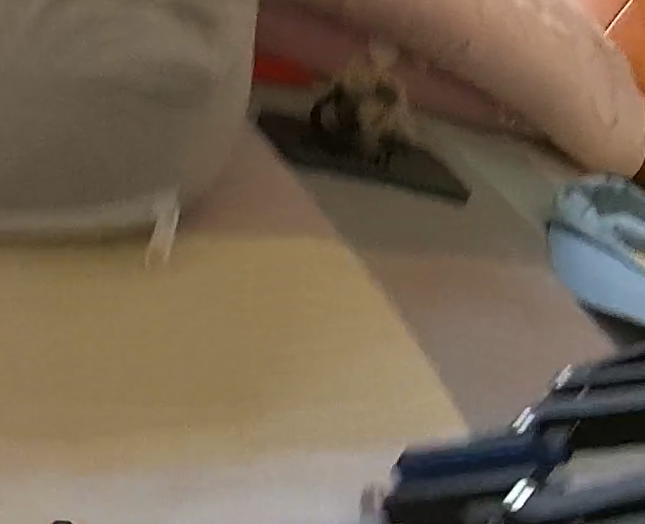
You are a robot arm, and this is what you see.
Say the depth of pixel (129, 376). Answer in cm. 21.0 cm
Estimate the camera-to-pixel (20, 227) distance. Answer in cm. 23.2 cm
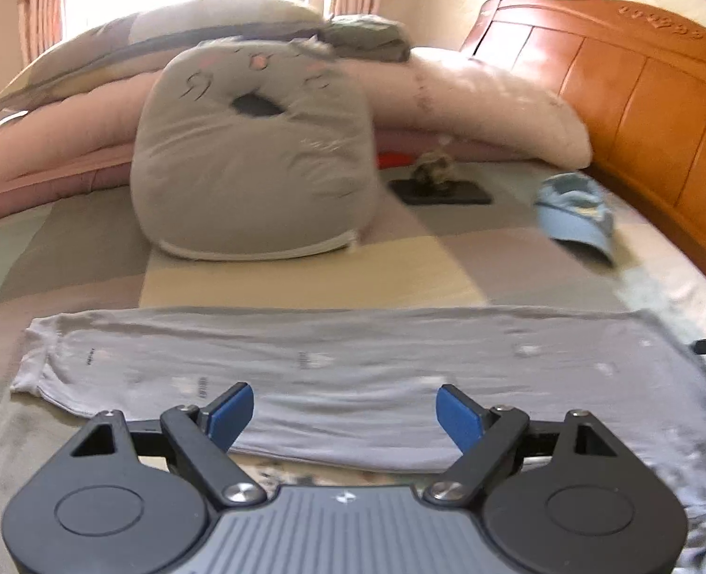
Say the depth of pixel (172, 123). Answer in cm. 34.7 cm
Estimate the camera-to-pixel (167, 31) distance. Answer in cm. 41.9 cm
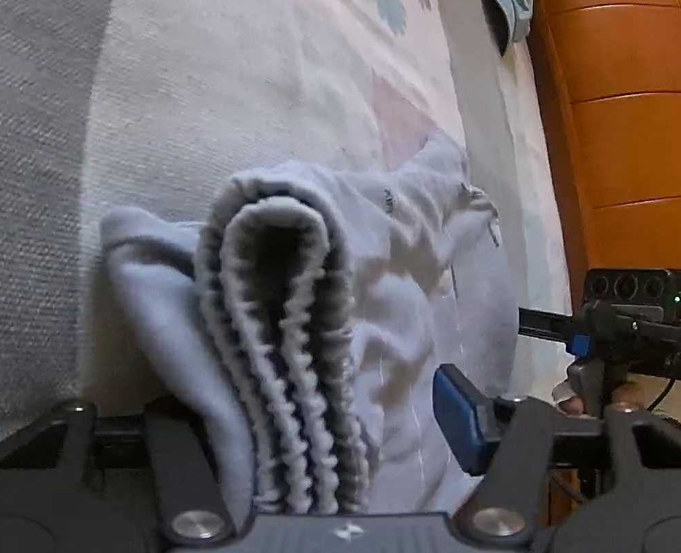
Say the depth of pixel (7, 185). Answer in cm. 8.7 cm
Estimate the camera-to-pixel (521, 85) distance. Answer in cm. 87.5 cm
